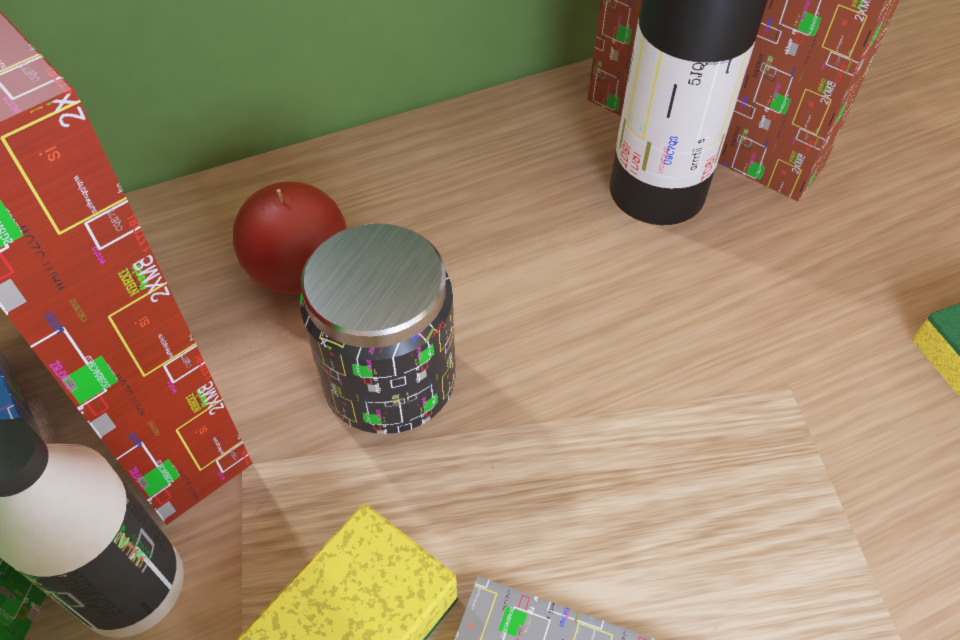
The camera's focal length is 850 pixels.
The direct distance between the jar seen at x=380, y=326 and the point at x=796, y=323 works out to 30.9 centimetres.
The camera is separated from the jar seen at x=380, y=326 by 45.8 centimetres.
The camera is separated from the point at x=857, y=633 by 47.2 centimetres.
